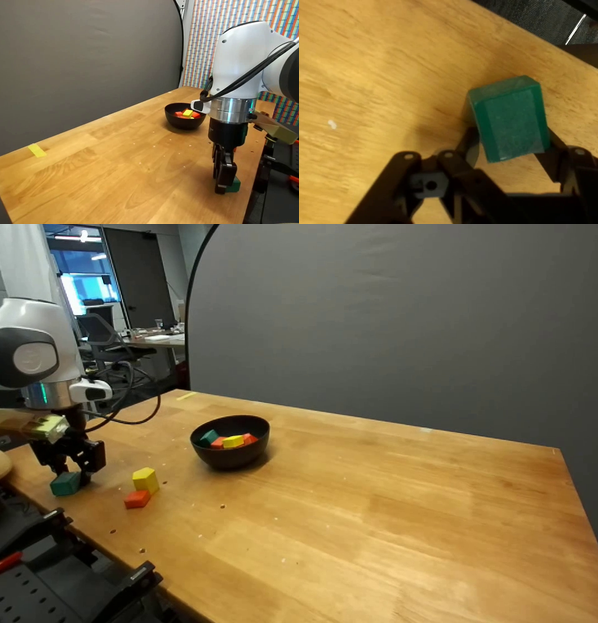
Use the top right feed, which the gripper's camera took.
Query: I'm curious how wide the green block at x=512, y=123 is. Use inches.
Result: Around 1.5 inches across.
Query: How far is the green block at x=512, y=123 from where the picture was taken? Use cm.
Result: 13.7 centimeters.
